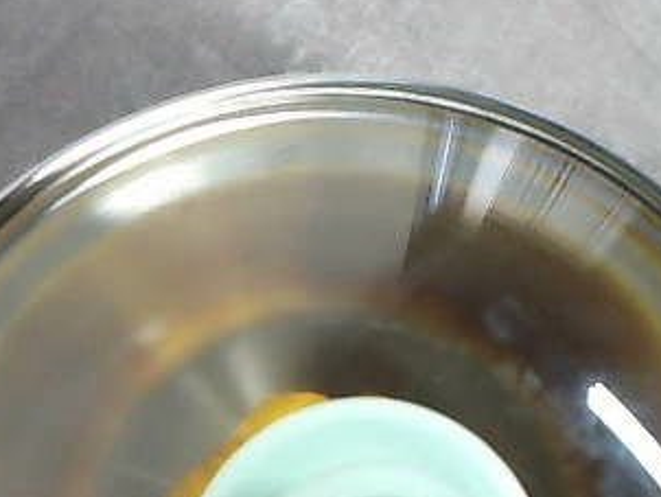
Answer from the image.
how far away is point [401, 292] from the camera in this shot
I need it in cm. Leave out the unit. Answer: 16
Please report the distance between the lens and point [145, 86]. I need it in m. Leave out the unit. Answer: 0.32
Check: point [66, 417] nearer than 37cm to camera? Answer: Yes
